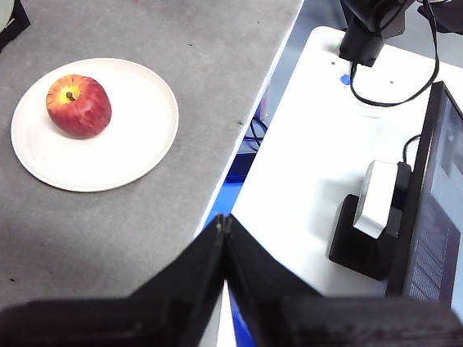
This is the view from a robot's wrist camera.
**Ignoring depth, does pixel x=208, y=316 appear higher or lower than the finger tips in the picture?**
Lower.

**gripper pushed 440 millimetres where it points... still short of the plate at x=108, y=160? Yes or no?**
No.

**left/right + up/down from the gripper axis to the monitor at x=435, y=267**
Right 186 millimetres; down 140 millimetres.

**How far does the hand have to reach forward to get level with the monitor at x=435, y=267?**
Around 158 millimetres.

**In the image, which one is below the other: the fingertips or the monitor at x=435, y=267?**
The monitor at x=435, y=267.

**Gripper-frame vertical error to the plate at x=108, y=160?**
Down 102 millimetres.

